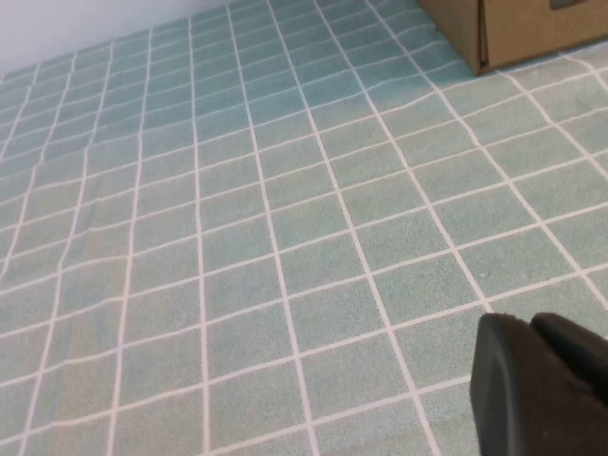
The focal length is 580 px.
Relative to the camera, the spot at pixel column 374, row 268 sits at a depth of 0.32 metres.
Between the spot at pixel column 325, row 313 and the spot at pixel column 534, row 311, the distance is 0.10 metres.
Measured from the camera, the spot at pixel column 534, row 128 is 0.37 metres away.
Seen from the camera, the spot at pixel column 325, row 313 lies at a depth of 0.30 metres.
Between the spot at pixel column 128, row 307 and the spot at pixel column 461, row 426, the distance is 0.20 metres.
